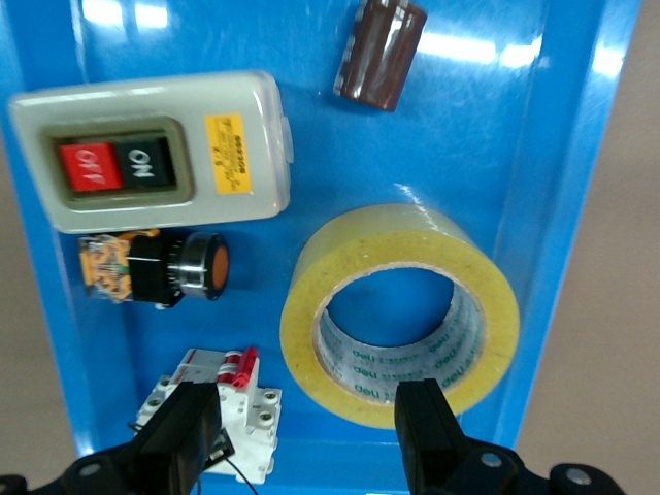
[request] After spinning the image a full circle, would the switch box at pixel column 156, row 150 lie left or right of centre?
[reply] left
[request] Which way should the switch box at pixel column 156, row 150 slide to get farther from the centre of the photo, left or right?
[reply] left
